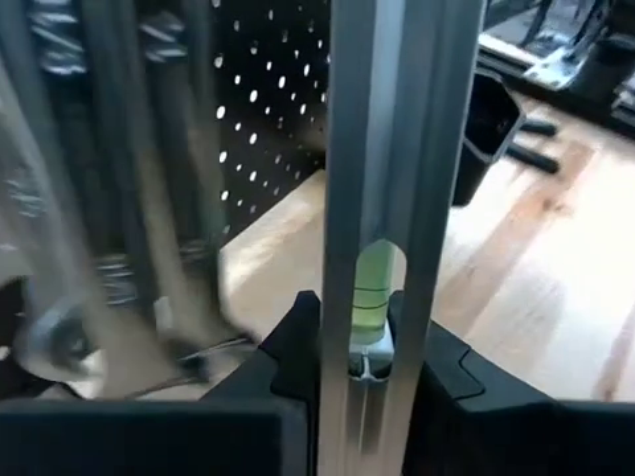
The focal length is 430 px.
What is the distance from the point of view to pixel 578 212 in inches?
15.31

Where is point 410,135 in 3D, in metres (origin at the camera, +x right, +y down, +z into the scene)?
(0.013, -0.015, 0.062)

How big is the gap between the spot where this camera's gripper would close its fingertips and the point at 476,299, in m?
0.21

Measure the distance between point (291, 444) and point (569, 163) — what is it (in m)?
0.50

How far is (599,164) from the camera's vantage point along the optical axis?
461 mm

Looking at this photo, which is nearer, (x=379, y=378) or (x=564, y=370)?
(x=379, y=378)

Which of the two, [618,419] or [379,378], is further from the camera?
[379,378]

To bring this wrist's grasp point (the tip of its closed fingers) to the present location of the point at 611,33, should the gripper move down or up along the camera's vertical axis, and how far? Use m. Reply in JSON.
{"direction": "up", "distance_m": 0.254}

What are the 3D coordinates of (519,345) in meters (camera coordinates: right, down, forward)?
(0.128, 0.068, 0.269)

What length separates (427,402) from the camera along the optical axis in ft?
0.22

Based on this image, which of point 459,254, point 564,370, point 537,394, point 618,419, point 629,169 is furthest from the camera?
point 629,169

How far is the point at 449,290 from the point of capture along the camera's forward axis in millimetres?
295

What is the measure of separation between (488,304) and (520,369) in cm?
4.8

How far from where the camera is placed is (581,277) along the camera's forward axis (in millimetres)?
325

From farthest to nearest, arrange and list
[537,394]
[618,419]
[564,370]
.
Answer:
1. [564,370]
2. [537,394]
3. [618,419]

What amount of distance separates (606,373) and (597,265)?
0.348ft

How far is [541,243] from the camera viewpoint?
0.35 meters

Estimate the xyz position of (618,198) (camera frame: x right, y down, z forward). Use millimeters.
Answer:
(294, -38, 415)

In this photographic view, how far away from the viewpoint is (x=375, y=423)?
0.08 meters

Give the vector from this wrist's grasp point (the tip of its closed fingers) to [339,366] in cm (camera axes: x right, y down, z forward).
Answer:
(-0.7, 0.1, -4.0)

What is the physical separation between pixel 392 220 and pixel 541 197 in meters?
0.39

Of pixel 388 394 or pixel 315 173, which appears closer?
pixel 388 394

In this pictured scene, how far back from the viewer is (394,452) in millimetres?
79

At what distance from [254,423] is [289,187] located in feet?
1.01

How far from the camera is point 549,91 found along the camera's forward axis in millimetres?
550

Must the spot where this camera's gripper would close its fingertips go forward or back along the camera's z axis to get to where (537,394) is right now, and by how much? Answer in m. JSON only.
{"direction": "back", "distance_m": 0.049}

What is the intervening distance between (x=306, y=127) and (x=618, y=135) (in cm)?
43.0
